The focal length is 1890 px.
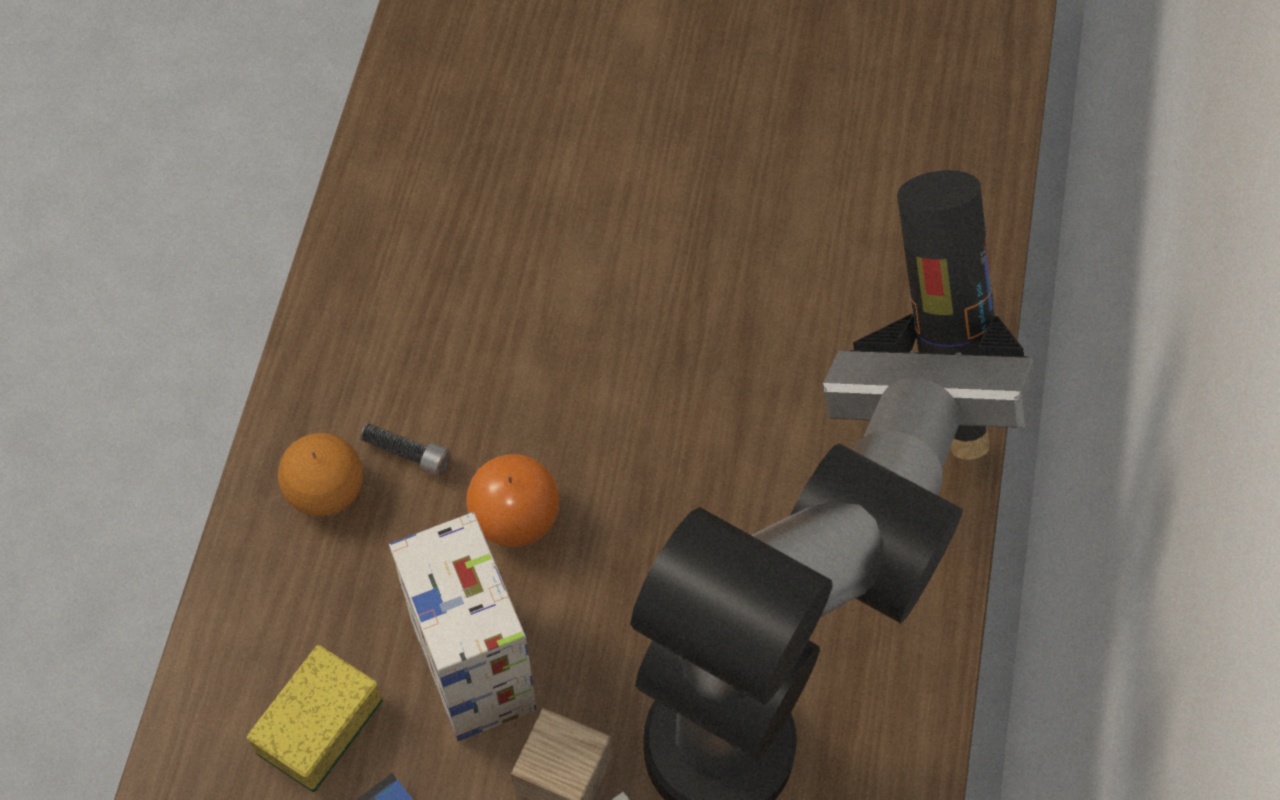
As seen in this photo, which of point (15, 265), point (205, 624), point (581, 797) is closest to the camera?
point (581, 797)

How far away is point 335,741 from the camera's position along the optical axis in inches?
53.82

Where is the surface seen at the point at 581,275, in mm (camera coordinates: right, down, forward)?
(-49, -105, 1596)

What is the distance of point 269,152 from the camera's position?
8.137ft

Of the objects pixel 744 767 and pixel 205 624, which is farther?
pixel 205 624

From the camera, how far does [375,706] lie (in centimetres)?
140.8

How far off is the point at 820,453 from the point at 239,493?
46.3cm

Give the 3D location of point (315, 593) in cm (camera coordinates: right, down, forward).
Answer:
(-25.0, 14.9, 146.0)

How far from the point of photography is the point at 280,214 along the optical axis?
2.434 meters

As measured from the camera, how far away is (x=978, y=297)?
54.54 inches

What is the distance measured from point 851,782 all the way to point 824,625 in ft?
0.406

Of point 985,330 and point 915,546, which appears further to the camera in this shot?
point 985,330

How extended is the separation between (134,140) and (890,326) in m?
1.396

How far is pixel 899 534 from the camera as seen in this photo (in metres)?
1.195

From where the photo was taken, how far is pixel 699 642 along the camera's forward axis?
1.106 meters

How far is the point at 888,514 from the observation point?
120.1 centimetres

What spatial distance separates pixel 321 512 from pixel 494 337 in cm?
21.6
